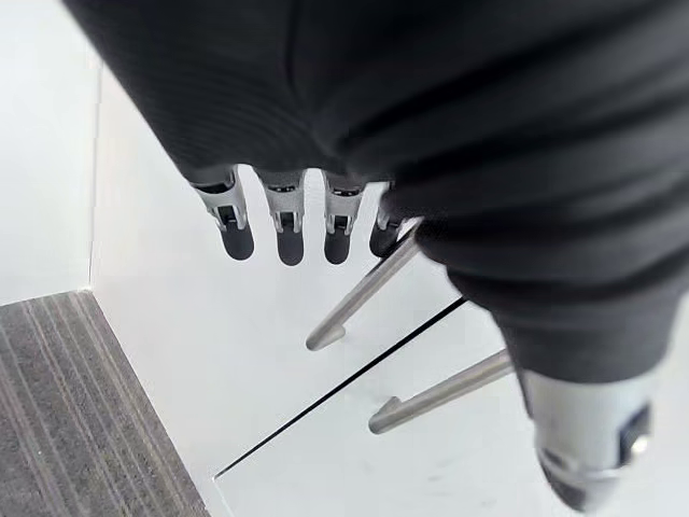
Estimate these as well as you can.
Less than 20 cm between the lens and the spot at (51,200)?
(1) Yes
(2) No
(2) No
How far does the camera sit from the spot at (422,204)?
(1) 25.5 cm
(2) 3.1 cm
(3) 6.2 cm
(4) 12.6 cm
(3) 6.2 cm
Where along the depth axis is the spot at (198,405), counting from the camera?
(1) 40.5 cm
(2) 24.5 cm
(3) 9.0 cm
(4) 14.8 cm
(1) 40.5 cm
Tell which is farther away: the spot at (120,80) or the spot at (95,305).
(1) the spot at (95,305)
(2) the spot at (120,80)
(1) the spot at (95,305)
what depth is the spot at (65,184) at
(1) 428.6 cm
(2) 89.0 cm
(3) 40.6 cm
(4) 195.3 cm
(3) 40.6 cm
